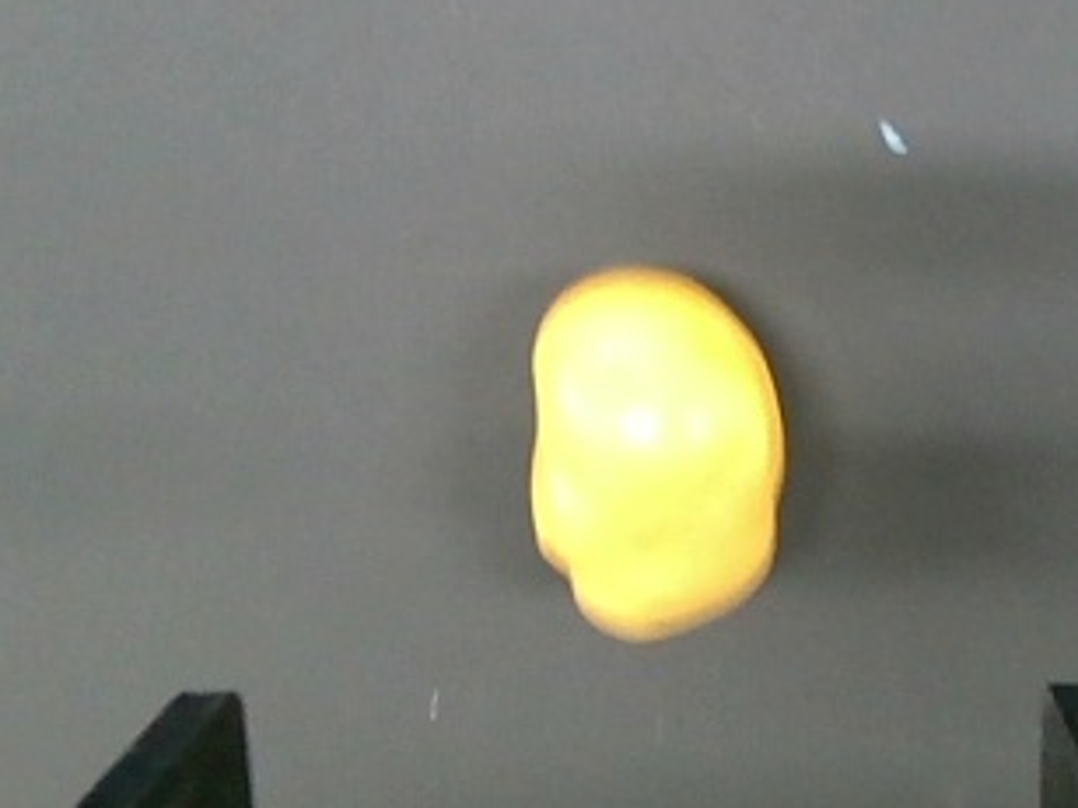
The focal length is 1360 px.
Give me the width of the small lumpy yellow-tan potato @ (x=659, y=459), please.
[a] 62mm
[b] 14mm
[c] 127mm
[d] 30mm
a
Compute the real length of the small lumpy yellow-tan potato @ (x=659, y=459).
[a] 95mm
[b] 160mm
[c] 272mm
a
